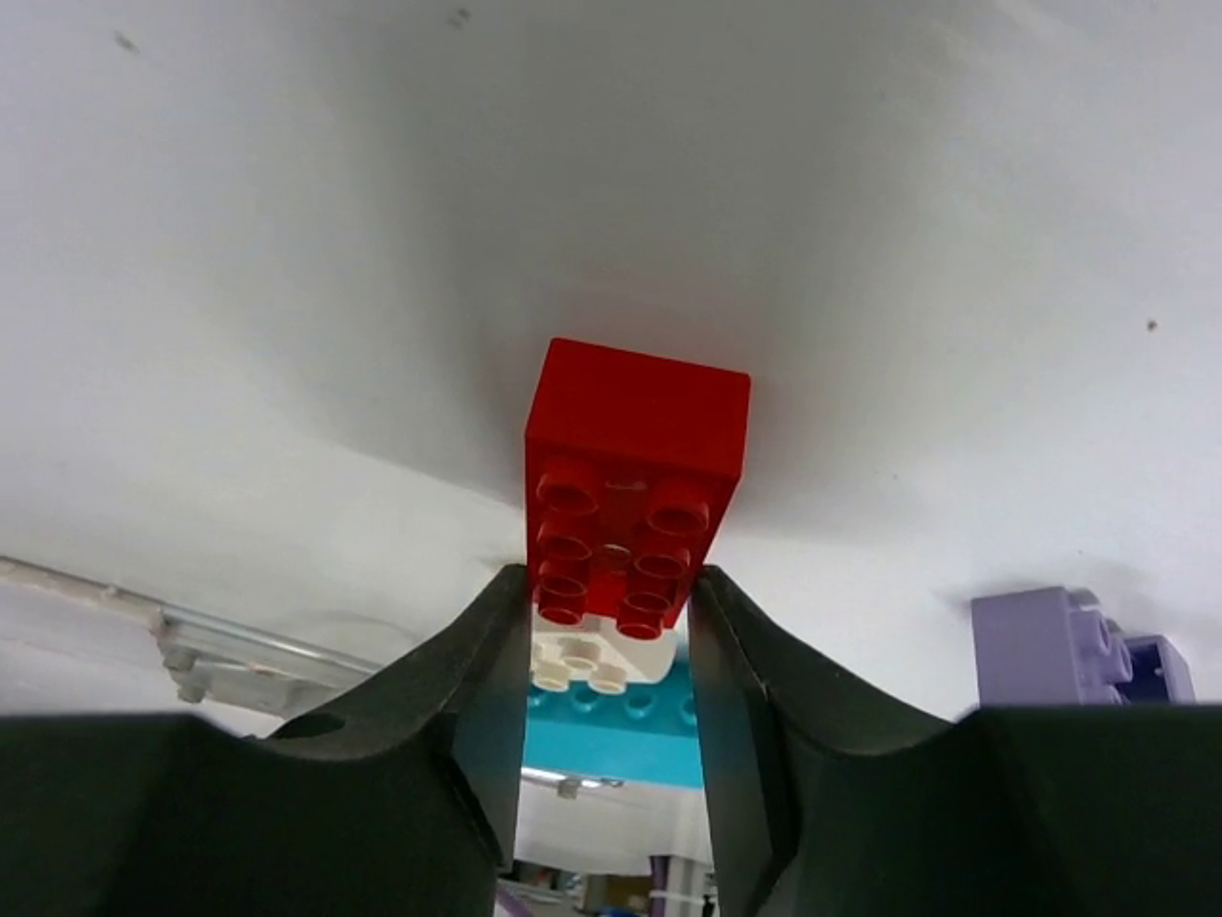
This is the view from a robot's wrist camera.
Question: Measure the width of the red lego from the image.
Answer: 30 mm

